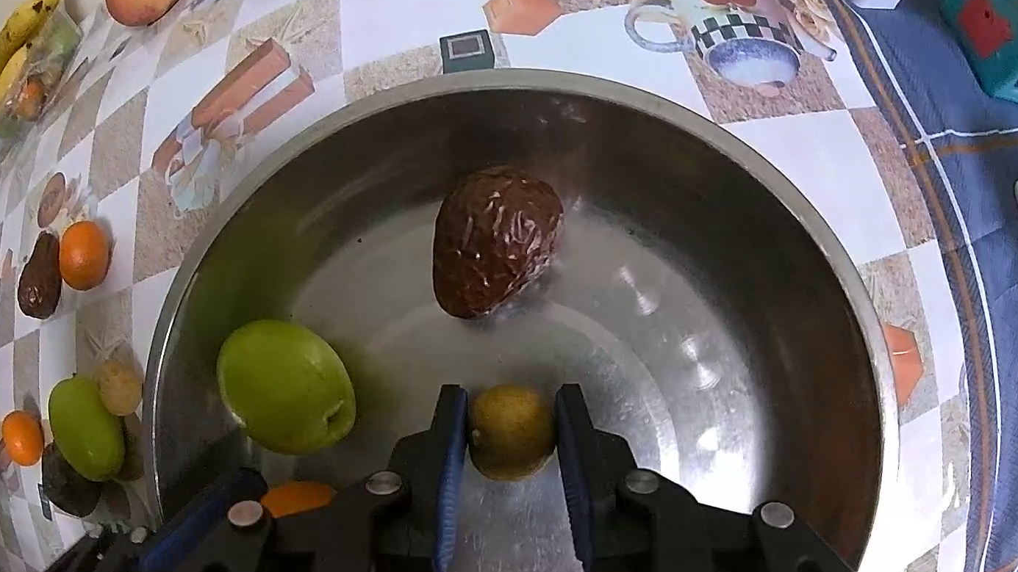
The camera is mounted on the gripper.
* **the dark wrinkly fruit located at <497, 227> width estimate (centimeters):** 3.2
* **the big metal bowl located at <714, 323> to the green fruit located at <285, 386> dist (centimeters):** 12.4
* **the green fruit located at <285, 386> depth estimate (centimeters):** 11.0
